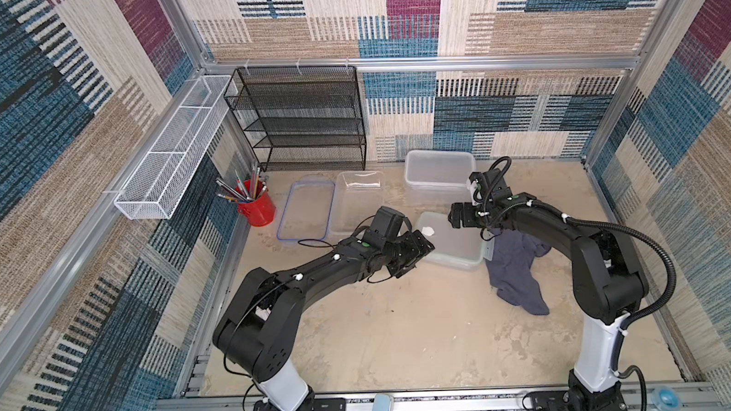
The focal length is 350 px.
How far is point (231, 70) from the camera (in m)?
0.927
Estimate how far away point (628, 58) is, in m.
0.957
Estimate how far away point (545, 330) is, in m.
0.866
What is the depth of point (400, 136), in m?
1.183
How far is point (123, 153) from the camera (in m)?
0.694
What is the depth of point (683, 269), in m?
0.850
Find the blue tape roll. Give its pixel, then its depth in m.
(666, 400), 0.764 m
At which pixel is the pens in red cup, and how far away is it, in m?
(240, 193), 1.022 m
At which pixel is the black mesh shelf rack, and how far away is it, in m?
(293, 117), 1.111 m
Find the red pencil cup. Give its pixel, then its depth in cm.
(259, 207), 102.1 cm
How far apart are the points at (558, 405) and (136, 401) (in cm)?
88.6
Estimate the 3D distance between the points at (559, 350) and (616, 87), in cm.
77.5
